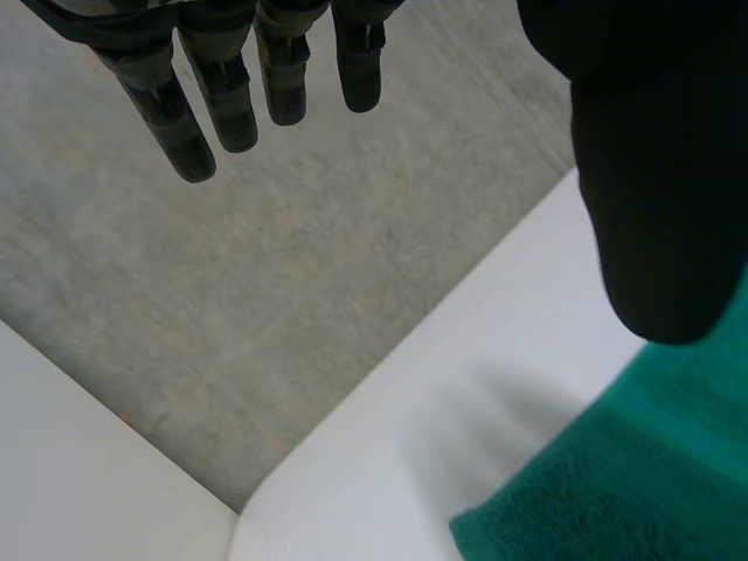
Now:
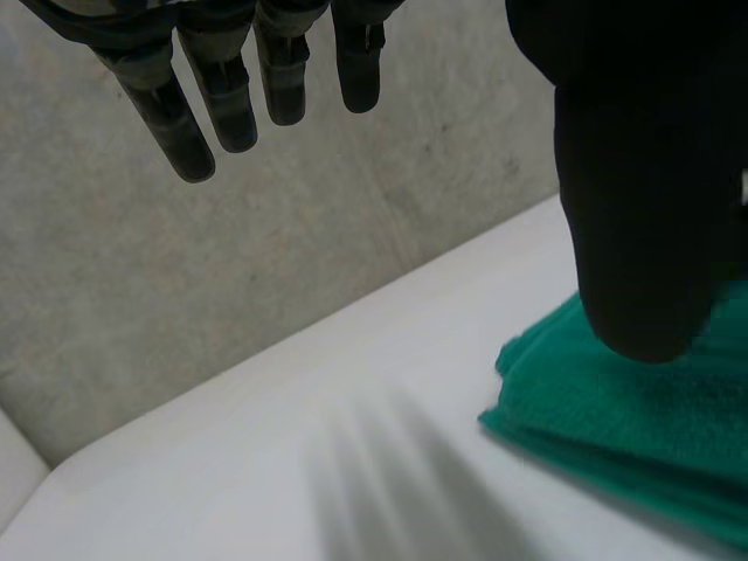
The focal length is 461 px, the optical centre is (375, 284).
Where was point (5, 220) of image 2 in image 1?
[113, 248]
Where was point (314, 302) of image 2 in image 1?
[467, 242]
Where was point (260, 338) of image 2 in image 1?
[417, 303]
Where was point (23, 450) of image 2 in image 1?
[205, 497]
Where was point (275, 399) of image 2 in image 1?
[490, 347]
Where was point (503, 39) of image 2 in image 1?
out of view
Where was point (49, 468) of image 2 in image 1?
[235, 512]
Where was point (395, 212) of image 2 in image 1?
[529, 105]
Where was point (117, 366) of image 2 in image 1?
[272, 379]
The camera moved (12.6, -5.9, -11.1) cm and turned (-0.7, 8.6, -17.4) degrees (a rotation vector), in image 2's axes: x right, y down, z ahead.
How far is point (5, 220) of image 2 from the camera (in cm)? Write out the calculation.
In image 1: (113, 248)
Lens distortion: small
Without the rotation = (113, 248) rotated by (0.7, -8.6, 17.4) degrees = (40, 142)
Shift in y = 142 - 220 = -78 px
Pixels from centre = 142 - 284 = -142 px
Depth = (focal length × move down - pixels from centre × move ahead) / shift = (461 × (-5.9) - (-142) × (-11.1)) / (-78) = (-2719.9 - 1576.2) / (-78) = -4296.1 / (-78) = 55.1 cm
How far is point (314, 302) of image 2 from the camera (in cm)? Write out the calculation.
In image 1: (467, 242)
Lens distortion: small
Without the rotation = (467, 242) rotated by (0.7, -8.6, 17.4) degrees = (407, 256)
Shift in x = 407 - 314 = 93 px
Pixels from centre = 407 - 375 = 32 px
Depth = (focal length × move right - pixels from centre × move ahead) / shift = (461 × 12.6 - 32 × (-11.1)) / 93 = (5808.6 - (-355.2)) / 93 = 6163.8 / 93 = 66.3 cm
